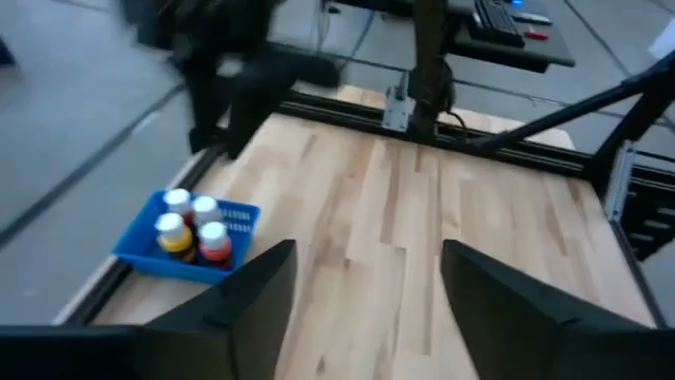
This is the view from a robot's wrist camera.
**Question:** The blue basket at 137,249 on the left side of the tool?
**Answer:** Yes.

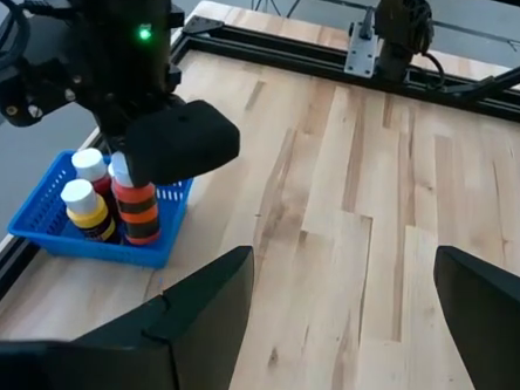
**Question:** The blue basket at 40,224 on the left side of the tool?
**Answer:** Yes.

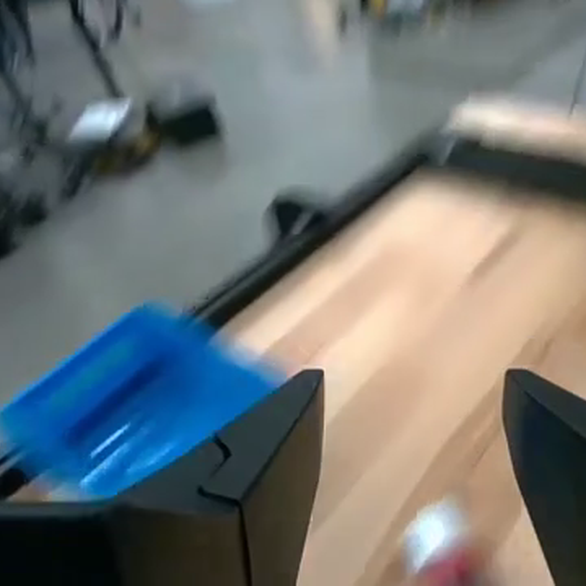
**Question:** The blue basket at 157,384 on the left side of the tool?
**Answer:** Yes.

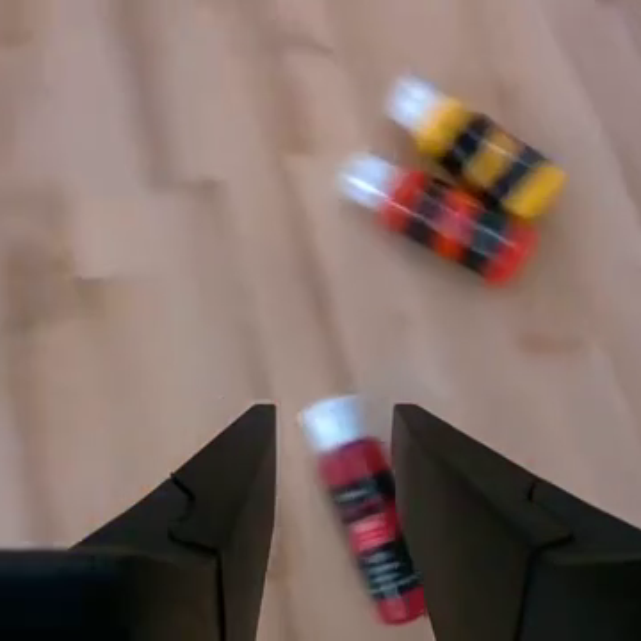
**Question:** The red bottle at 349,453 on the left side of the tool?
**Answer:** No.

